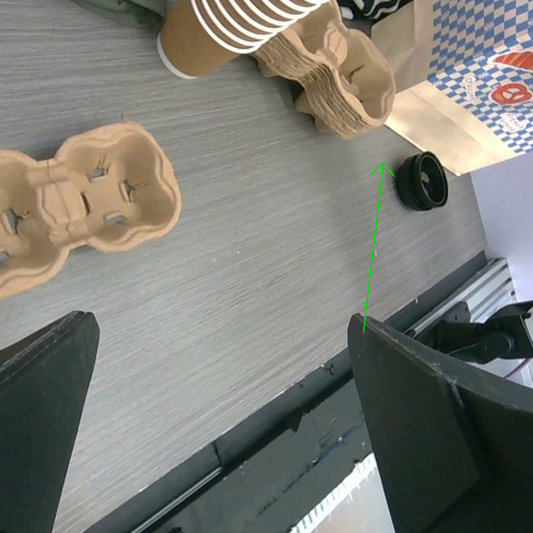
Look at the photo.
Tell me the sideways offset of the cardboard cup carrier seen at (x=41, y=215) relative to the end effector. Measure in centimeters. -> left by 14.0
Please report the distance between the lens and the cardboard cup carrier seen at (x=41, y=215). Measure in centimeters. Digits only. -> 33.4
